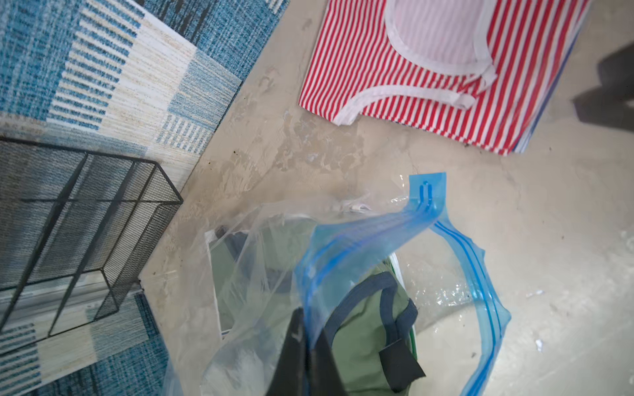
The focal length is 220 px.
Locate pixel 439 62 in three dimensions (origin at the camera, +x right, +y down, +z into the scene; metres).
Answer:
(0.177, -0.162, 0.294)

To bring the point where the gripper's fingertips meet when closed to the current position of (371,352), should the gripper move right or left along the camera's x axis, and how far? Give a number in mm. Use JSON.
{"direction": "right", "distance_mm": 84}

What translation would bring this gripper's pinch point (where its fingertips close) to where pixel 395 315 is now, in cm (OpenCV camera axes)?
(11.4, 9.9, 19.1)

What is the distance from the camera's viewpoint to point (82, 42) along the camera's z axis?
0.990 feet

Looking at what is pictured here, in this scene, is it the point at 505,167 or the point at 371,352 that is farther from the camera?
the point at 371,352

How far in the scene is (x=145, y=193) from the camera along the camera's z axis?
1.540 ft

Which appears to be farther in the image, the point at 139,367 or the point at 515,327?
the point at 139,367

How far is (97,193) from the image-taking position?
0.417 metres

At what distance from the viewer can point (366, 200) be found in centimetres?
33.6

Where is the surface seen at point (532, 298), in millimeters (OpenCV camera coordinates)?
(248, 110, 242)

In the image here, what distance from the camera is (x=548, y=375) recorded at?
9.13 inches

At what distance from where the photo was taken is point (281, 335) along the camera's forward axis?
278 mm

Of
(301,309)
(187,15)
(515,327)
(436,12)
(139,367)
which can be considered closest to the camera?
(301,309)

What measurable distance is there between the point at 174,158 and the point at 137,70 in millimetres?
177

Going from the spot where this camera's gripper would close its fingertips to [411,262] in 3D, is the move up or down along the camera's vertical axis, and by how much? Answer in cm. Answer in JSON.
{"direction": "down", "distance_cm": 4.0}

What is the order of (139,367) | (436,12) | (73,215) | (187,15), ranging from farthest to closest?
1. (139,367)
2. (73,215)
3. (187,15)
4. (436,12)

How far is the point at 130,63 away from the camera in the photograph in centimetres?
35.1

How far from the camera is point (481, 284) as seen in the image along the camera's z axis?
263 mm

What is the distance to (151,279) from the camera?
0.596 meters

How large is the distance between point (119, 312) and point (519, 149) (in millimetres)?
909

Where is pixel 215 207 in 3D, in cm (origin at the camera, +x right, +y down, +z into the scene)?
(-20.3, 3.1, 49.3)

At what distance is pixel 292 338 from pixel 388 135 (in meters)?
0.309

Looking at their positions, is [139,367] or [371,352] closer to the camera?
[371,352]

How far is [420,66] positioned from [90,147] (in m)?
0.542

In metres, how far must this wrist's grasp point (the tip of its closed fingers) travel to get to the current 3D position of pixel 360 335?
0.242

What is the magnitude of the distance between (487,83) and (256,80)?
39.0 centimetres

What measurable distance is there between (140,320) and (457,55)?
0.897 metres
